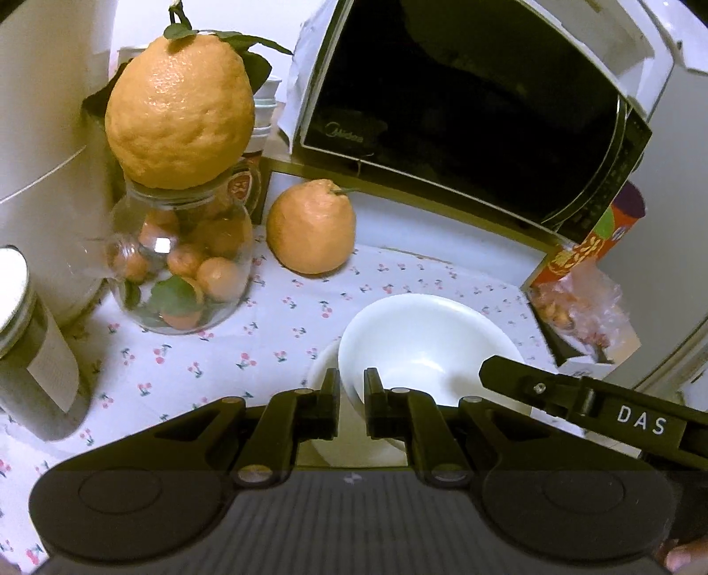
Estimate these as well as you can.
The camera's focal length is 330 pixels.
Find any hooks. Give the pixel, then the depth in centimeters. not visible
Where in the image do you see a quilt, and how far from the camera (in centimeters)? not in this picture
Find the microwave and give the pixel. (465, 111)
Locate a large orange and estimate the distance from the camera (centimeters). (312, 226), 30.0 cm
